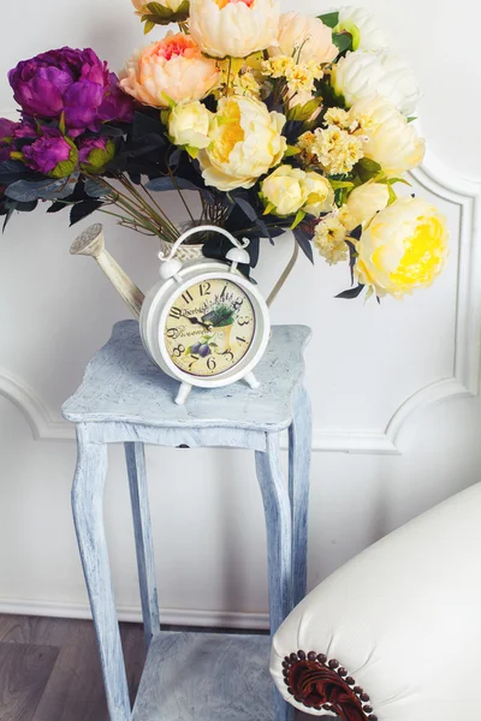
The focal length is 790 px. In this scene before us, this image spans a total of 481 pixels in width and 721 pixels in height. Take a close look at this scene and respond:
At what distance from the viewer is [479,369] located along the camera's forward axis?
1441 mm

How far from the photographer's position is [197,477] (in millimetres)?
1622

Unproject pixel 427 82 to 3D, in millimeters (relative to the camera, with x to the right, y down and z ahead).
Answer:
(304, -452, 1284)

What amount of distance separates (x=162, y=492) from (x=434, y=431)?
0.57 metres

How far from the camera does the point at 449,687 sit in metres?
0.87

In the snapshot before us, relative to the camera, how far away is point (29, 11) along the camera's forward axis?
4.36 ft

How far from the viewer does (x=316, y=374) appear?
1497 millimetres

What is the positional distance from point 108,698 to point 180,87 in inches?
38.0

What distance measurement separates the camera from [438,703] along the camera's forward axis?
868 millimetres

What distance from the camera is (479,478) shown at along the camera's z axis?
1.56 m

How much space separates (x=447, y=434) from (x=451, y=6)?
2.47 ft

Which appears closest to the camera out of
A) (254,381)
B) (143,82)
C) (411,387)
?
(143,82)

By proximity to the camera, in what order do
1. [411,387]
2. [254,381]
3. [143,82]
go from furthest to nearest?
[411,387], [254,381], [143,82]

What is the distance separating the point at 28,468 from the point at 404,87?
43.8 inches

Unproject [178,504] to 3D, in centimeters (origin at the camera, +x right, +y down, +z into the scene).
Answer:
(-13, 30, 166)

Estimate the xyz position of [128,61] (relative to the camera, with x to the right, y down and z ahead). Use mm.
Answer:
(-141, -375, 992)

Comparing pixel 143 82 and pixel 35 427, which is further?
pixel 35 427

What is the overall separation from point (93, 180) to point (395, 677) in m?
0.69

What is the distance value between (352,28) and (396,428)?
0.75m

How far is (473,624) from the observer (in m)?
0.89

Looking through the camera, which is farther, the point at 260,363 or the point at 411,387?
the point at 411,387

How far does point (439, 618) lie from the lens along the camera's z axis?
0.89 meters

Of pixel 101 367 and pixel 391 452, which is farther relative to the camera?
pixel 391 452
